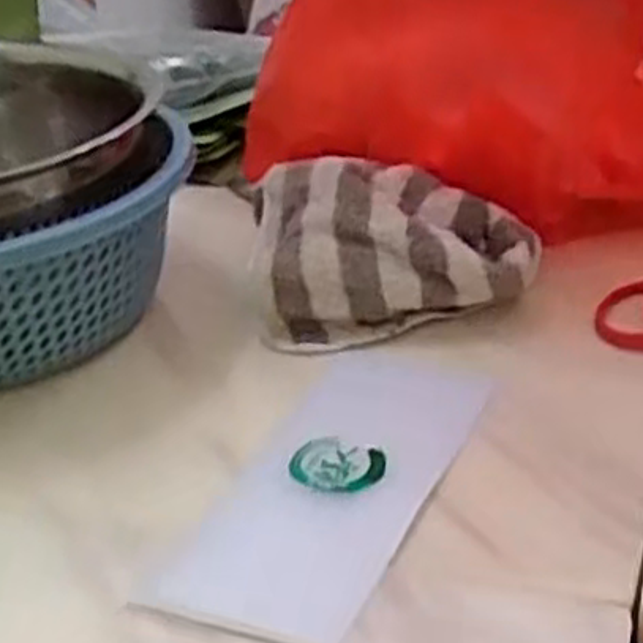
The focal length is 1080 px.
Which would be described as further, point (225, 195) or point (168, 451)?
point (225, 195)

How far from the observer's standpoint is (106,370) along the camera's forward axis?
0.727 meters

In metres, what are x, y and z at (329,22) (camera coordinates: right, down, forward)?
(0.008, -0.225, 0.844)

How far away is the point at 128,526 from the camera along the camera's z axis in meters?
0.606

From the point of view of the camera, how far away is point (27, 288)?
2.181ft

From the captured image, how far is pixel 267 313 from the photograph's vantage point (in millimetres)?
744

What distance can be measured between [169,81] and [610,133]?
459mm

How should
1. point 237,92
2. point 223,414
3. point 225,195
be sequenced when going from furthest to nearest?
1. point 237,92
2. point 225,195
3. point 223,414

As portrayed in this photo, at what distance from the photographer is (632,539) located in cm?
54.3

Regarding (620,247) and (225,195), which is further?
(225,195)

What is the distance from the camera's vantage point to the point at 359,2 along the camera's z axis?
822 millimetres

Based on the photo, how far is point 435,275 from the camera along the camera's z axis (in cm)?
72.4

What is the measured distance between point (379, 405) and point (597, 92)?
12.00 inches

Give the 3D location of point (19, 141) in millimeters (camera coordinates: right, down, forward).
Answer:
(-205, -123, 790)

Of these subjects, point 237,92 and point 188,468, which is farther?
point 237,92

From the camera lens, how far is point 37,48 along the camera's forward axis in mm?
832

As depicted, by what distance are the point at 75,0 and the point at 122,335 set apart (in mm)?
910

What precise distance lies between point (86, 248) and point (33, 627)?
9.22 inches

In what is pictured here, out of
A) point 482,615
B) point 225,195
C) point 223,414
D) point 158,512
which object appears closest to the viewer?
point 482,615

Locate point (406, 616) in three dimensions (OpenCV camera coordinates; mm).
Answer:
(41, 143, 516)

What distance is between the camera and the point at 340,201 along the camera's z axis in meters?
0.736

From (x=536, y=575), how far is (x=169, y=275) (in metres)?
0.426

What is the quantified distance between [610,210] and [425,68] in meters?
0.184
